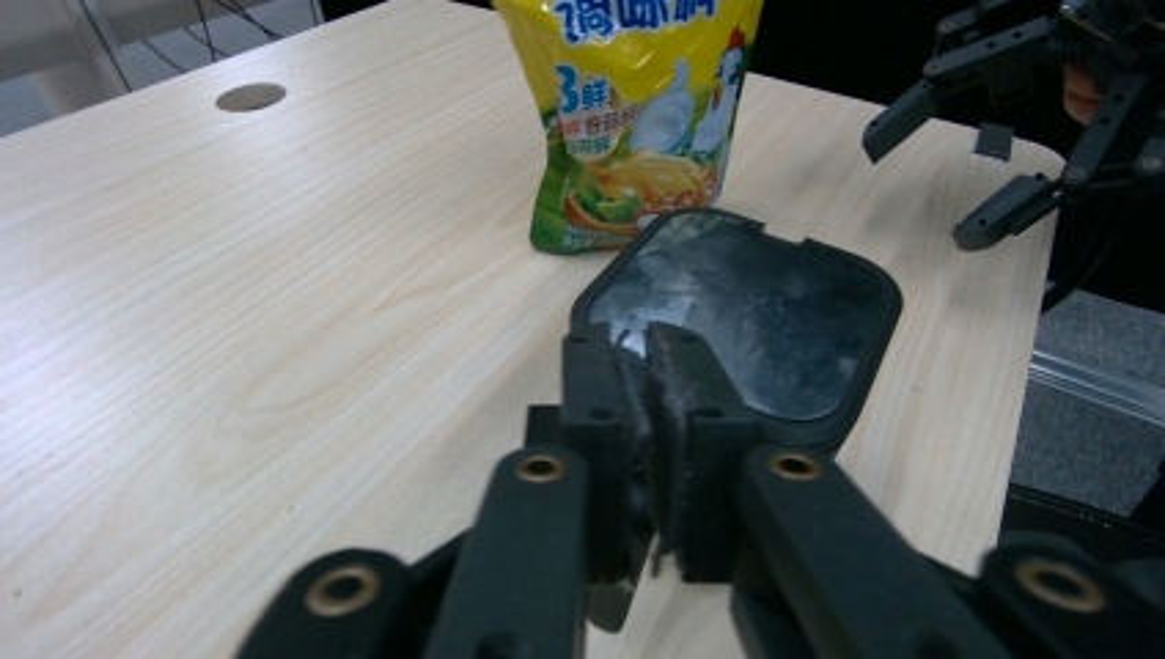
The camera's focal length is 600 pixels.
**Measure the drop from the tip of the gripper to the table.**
Approximately 10.9 cm

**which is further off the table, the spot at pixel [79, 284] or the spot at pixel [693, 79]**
The spot at pixel [693, 79]

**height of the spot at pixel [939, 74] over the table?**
Approximately 7.6 cm

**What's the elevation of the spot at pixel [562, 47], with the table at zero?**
Approximately 10.6 cm

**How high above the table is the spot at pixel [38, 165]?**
Approximately 0.0 cm

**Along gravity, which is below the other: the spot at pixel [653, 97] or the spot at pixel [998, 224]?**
The spot at pixel [998, 224]

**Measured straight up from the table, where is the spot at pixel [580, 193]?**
Approximately 3.9 cm

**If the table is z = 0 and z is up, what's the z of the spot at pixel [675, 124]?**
Approximately 7.2 cm

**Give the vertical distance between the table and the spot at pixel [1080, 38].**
Approximately 10.2 cm

